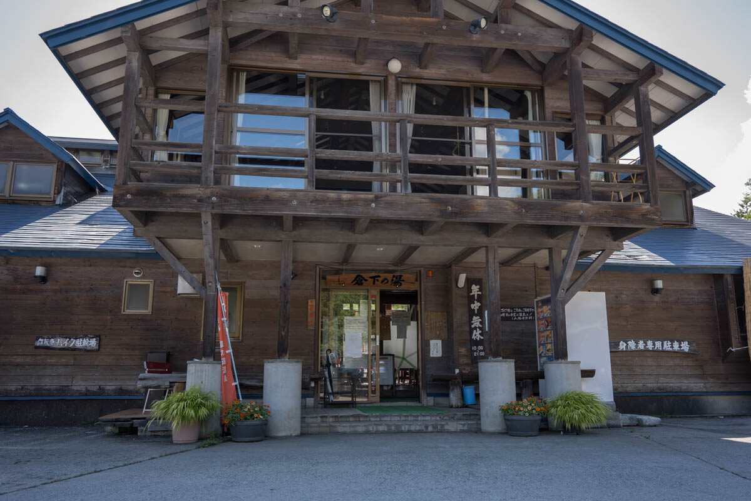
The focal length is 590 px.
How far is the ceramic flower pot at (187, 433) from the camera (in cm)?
787.9
